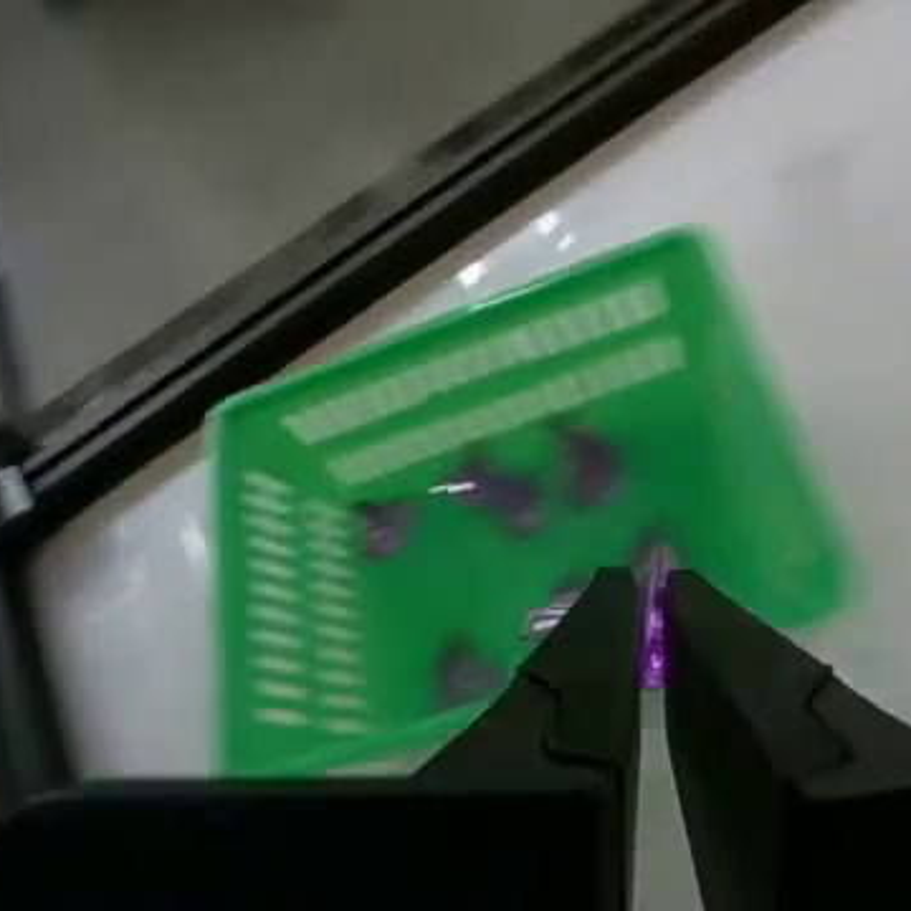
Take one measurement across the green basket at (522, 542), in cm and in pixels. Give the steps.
Physical size ≈ 15.3 cm
Opposite edges: (214, 606), (786, 411)
Size in pixels = sqrt((786 - 214)^2 + (606 - 411)^2) = 604 px
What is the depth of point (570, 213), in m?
0.316
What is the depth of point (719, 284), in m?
0.213
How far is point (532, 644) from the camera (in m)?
0.240
